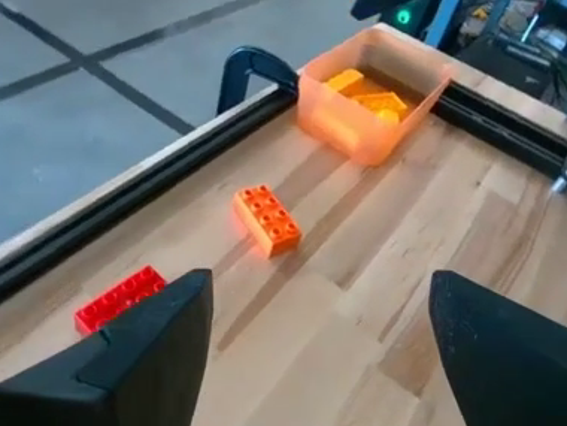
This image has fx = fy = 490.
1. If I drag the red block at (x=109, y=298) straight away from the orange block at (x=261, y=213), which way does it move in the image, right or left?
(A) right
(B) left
(B) left
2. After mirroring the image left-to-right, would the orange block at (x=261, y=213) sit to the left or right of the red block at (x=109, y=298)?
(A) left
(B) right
(A) left
